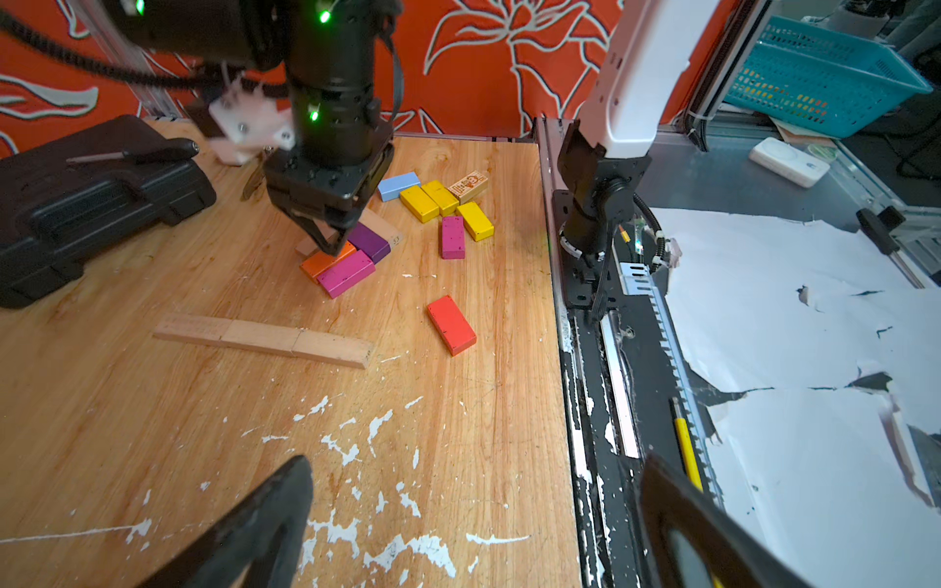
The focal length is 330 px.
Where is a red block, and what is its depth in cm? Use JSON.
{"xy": [450, 325], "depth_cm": 35.8}
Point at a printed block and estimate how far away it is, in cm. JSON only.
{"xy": [470, 184], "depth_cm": 49.6}
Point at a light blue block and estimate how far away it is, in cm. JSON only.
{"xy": [397, 186], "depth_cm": 48.9}
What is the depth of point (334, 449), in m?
0.30
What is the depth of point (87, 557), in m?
0.25
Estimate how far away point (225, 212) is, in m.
0.47
